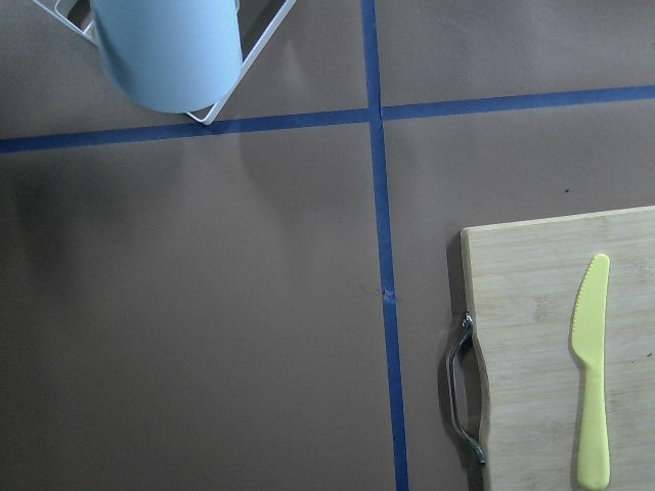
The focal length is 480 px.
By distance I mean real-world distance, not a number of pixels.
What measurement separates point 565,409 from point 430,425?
0.318 feet

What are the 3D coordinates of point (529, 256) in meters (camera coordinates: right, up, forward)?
(0.142, -0.006, 0.336)

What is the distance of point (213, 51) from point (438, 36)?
179 millimetres

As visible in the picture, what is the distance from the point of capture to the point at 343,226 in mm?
348

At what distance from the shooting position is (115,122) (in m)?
0.342

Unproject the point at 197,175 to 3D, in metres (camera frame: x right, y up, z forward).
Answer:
(-0.095, 0.053, 0.345)

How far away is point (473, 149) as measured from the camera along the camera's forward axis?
0.345 m

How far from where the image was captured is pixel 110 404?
35.4 cm

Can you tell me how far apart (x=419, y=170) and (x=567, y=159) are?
108mm

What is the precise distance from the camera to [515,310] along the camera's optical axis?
33.8 cm

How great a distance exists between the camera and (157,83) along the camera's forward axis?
0.769ft

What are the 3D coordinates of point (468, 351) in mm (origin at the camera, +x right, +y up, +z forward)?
(104, -77, 354)

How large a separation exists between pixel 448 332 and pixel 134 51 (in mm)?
272

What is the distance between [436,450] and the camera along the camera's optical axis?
1.180 ft

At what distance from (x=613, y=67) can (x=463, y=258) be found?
17.6 centimetres

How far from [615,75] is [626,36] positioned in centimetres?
2.9

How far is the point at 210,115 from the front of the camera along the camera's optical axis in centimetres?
33.2

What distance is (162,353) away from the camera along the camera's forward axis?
13.89 inches
